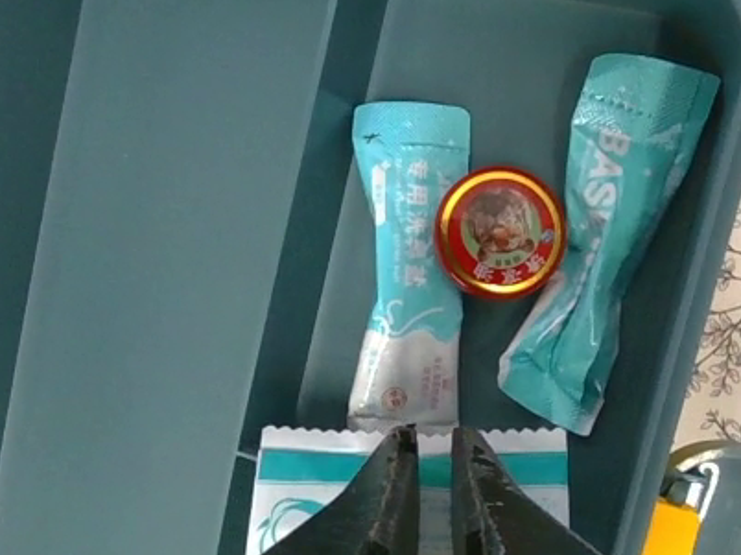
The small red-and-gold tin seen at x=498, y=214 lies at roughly 156 mm from the camera.
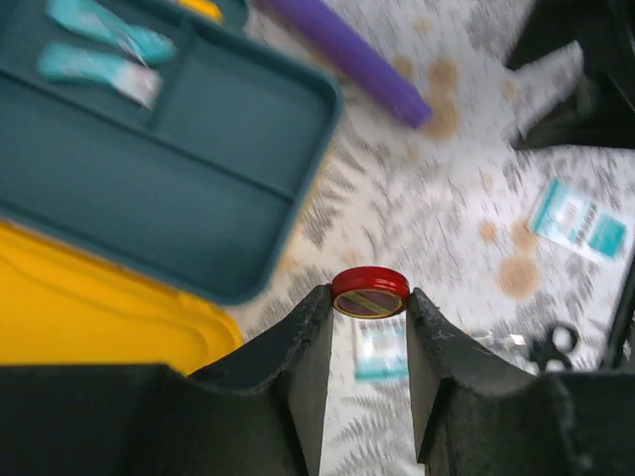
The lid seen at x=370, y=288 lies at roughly 127 mm from the camera.
